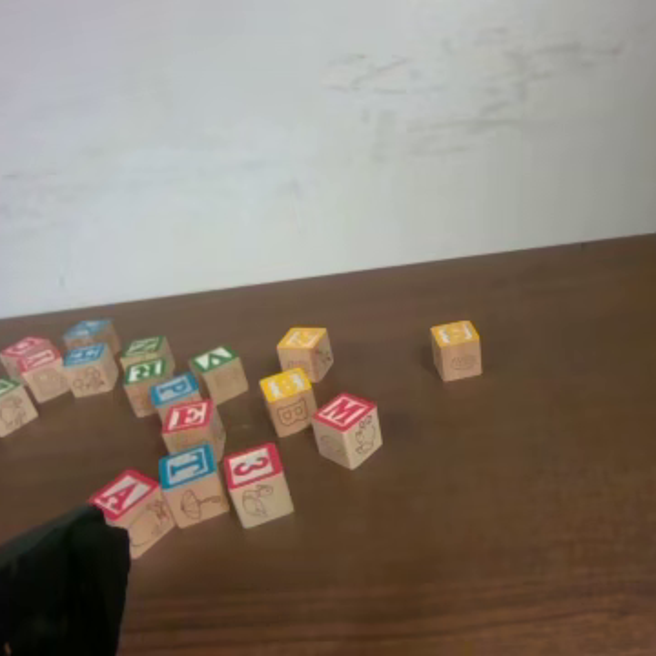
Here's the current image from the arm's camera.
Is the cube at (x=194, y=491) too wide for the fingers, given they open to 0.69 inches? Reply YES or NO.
YES
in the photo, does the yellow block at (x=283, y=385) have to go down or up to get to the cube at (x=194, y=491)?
down
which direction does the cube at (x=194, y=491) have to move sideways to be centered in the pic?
right
